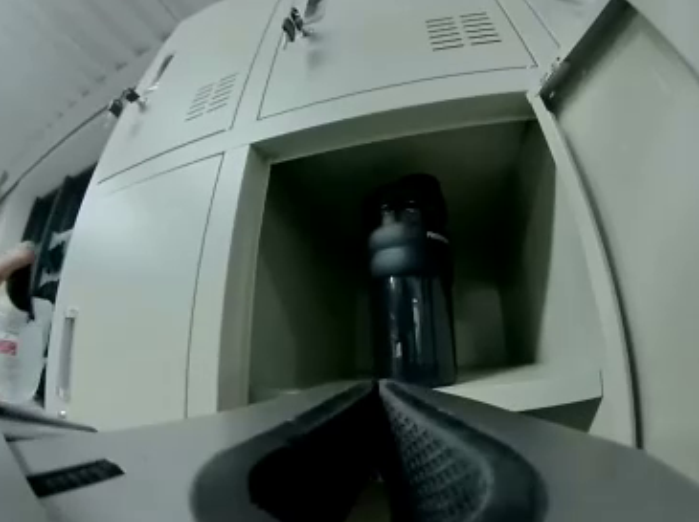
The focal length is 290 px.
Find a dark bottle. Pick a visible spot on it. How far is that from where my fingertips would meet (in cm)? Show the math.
Where the fingertips would meet: at (357, 372), depth ~ 10.7 cm
Dark bottle: at (414, 289), depth ~ 24.8 cm
Forward = object depth - fingertip depth = 24.8 - 10.7 = 14.1 cm
Right of the fingertips ~ 4.1 cm
Down from the fingertips ~ -0.7 cm
Straight-line distance = sqrt(forward**2 + right**2 + down**2) = sqrt(14.1**2 + 4.1**2 + (-0.7)**2) = 14.7 cm
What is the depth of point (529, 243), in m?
0.330
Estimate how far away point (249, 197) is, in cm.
24.2
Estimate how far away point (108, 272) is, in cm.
25.0
